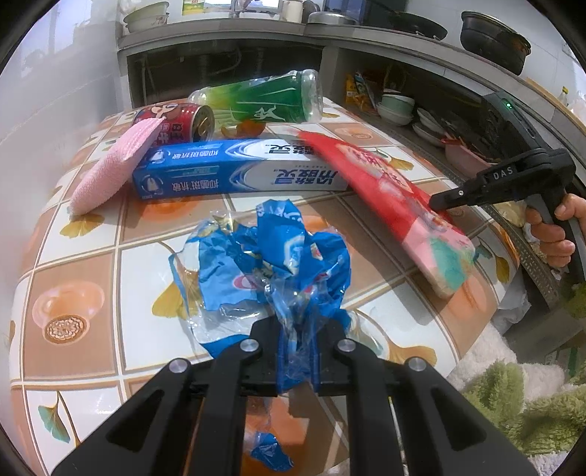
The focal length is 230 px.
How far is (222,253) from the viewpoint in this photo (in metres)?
0.131

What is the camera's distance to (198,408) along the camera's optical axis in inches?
2.32

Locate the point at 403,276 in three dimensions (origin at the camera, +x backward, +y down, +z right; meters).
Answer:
(-0.155, 0.028, 0.083)

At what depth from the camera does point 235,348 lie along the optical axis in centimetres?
7.4

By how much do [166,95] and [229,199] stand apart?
1485 millimetres

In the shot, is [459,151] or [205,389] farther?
[459,151]

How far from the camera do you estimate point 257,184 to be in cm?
19.8

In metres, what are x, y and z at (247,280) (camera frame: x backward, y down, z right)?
(-0.119, 0.023, -0.024)

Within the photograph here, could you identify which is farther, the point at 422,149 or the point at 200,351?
the point at 422,149

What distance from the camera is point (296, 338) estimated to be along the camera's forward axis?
0.299ft

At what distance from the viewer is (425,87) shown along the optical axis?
36.22 inches

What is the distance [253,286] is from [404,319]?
0.098 meters

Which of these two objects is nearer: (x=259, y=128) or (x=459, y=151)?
(x=259, y=128)

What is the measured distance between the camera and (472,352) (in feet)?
0.372

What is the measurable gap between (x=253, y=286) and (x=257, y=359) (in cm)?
4.8

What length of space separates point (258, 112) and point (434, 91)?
1.226 m

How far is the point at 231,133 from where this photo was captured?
0.898ft

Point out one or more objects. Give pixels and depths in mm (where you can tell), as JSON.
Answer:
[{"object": "crumpled blue plastic wrapper", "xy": [271, 265]}, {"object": "tiled counter", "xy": [81, 272]}, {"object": "toothpaste box", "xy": [237, 168], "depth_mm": 184}]
